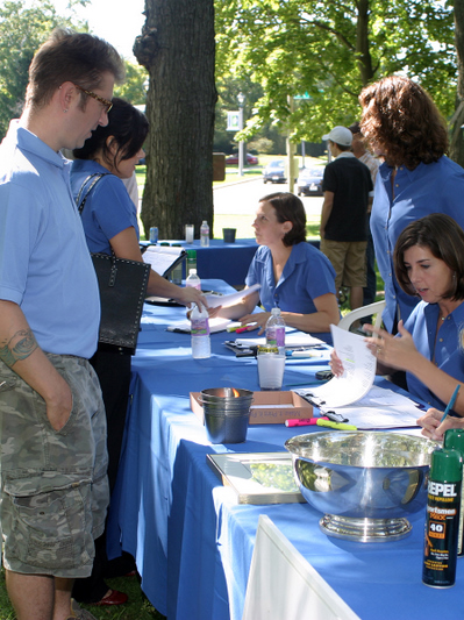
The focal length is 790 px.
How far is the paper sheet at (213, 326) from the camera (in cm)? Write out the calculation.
Endpoints: (166, 329), (240, 323)
Actual size ≈ 33.8 cm
Size in the image = √((240 − 166)² + (329 − 323)²) = 74 px
Depth = focal length × actual size ÷ size in the image = 790 × 33.8 ÷ 74 = 360.8 cm
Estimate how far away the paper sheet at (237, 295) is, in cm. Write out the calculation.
Endpoints: (207, 300), (260, 287)
Actual size ≈ 25.7 cm
Size in the image = √((260 − 207)² + (300 − 287)²) = 55 px
Depth = focal length × actual size ÷ size in the image = 790 × 25.7 ÷ 55 = 369.1 cm
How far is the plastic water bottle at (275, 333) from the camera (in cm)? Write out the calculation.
Endpoints: (279, 308), (279, 352)
Actual size ≈ 16.6 cm
Size in the image = 352 − 308 = 44 px
Depth = focal length × actual size ÷ size in the image = 790 × 16.6 ÷ 44 = 298.0 cm
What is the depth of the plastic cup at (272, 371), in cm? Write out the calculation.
Endpoints: (271, 353), (271, 390)
Actual size ≈ 11.6 cm
Size in the image = 390 − 353 = 37 px
Depth = focal length × actual size ÷ size in the image = 790 × 11.6 ÷ 37 = 247.7 cm
